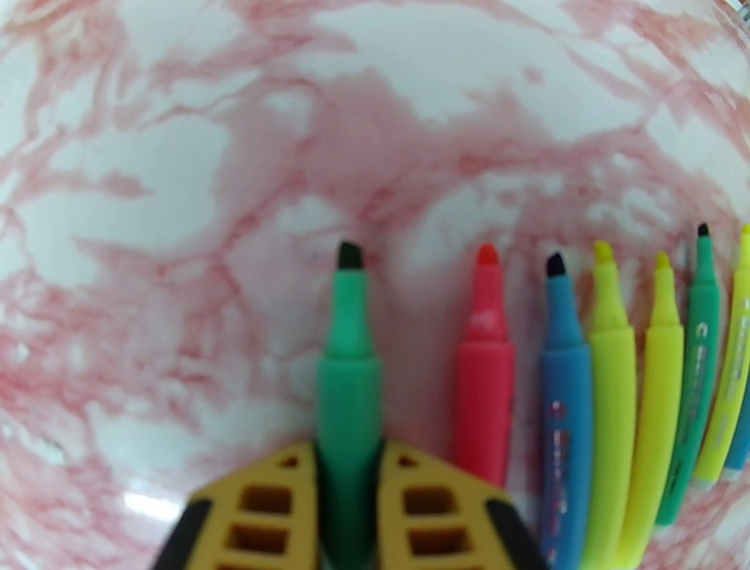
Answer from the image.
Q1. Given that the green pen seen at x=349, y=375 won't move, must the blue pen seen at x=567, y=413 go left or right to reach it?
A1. left

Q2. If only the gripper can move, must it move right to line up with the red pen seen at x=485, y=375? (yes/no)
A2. Yes

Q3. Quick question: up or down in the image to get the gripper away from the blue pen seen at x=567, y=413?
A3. down

